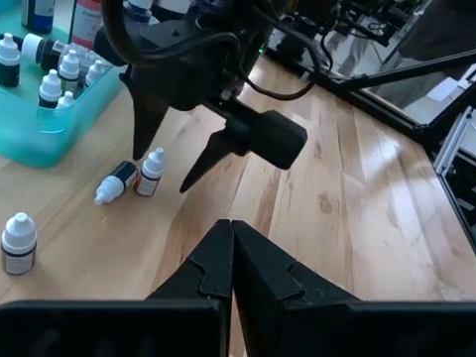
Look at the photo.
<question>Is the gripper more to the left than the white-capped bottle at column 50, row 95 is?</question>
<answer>No</answer>
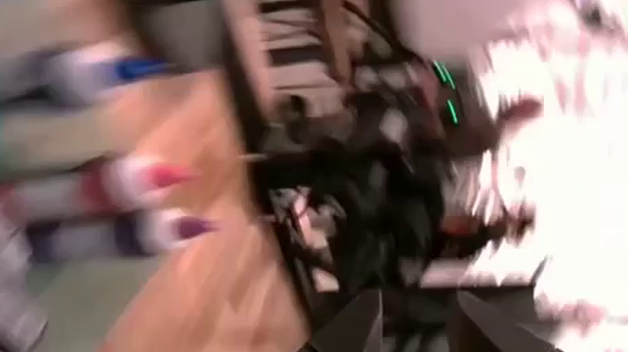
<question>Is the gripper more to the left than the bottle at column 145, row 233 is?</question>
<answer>No</answer>
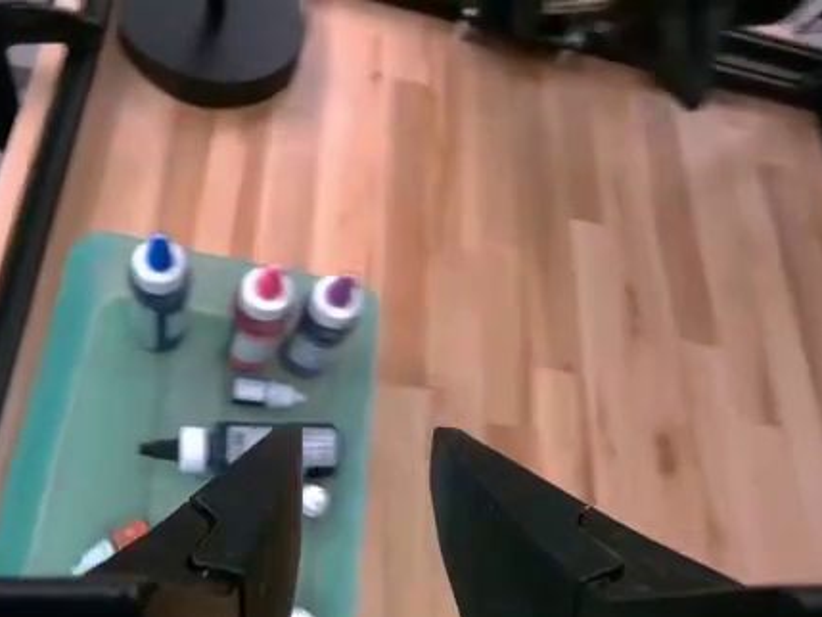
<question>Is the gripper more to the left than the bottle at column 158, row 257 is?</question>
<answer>No</answer>
